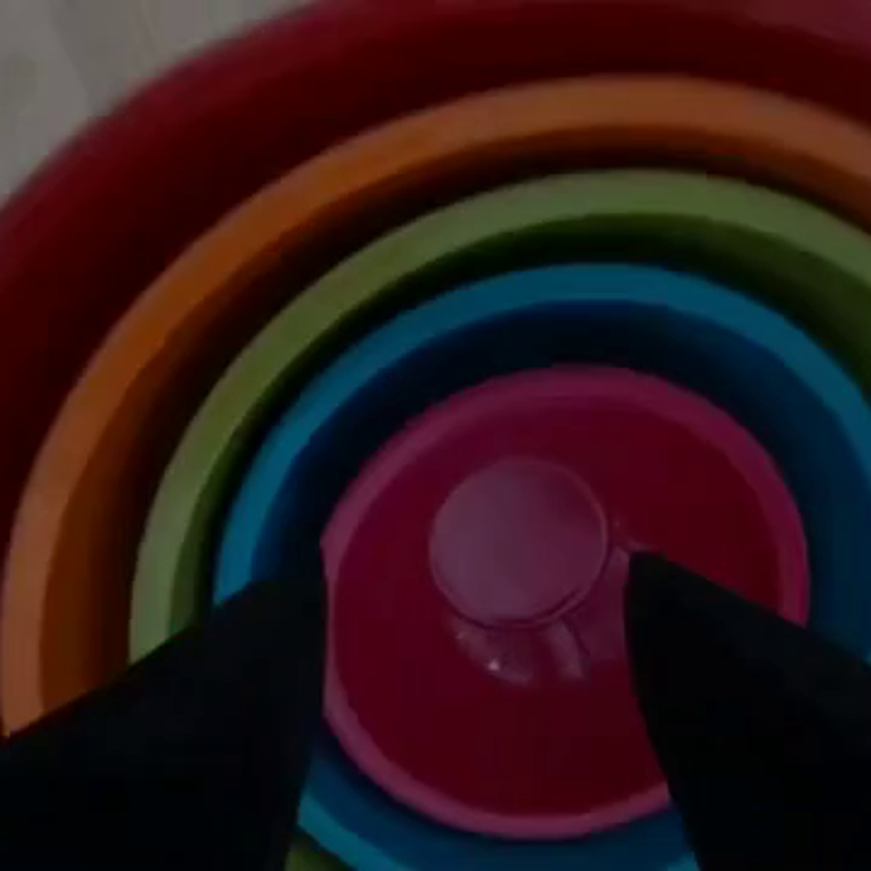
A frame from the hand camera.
1. After exchanging the two side halves of this picture, would the right half contain the part of the blue bowl at x=591, y=310?
no
2. To move the lime green bowl at x=591, y=223 off the picture by the shortest route, should it be slid right or left?
right
